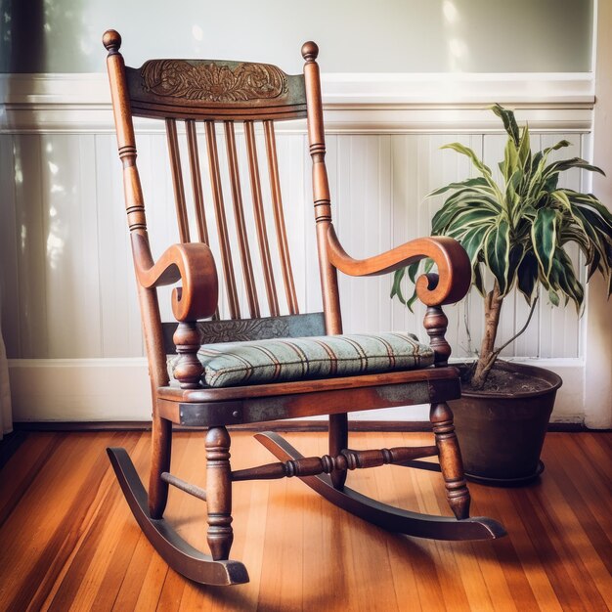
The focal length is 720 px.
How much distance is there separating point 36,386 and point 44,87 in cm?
91

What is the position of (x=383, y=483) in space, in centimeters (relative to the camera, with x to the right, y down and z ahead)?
(20, 45, 183)

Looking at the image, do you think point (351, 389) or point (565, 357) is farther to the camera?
point (565, 357)

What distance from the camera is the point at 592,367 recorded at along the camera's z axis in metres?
2.22

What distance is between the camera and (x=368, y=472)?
1.91 meters

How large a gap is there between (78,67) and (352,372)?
4.57 ft

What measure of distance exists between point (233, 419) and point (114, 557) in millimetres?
477

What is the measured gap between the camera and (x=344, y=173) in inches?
86.2

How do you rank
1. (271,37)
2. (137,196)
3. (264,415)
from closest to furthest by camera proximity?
1. (264,415)
2. (137,196)
3. (271,37)

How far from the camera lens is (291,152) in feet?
7.14

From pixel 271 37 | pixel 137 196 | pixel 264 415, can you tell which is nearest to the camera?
pixel 264 415

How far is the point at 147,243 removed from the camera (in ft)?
4.90

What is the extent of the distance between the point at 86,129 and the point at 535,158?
51.0 inches

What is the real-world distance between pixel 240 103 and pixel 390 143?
25.8 inches

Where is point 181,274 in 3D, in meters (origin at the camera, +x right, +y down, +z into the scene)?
(-0.20, -0.05, 1.18)

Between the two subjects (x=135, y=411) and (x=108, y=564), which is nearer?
(x=108, y=564)

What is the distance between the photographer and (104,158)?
2182mm

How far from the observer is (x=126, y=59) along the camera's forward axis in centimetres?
212

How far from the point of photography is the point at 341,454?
146cm

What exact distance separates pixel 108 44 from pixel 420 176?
103 centimetres

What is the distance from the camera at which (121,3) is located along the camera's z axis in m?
2.11

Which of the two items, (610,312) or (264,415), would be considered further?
(610,312)

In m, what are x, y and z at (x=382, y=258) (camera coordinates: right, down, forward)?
(0.16, -0.10, 1.47)
